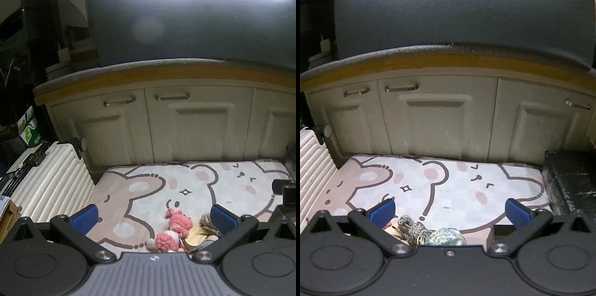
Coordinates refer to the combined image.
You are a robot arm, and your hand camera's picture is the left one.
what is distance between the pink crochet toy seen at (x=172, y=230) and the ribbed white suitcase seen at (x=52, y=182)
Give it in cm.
32.3

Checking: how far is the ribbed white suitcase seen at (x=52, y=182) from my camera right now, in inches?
15.0

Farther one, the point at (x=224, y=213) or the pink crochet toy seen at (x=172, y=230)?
pink crochet toy seen at (x=172, y=230)

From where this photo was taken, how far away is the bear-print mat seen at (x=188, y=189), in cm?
51.3

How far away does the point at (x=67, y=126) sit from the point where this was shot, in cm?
59.3

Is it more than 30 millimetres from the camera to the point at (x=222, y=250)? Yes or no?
yes

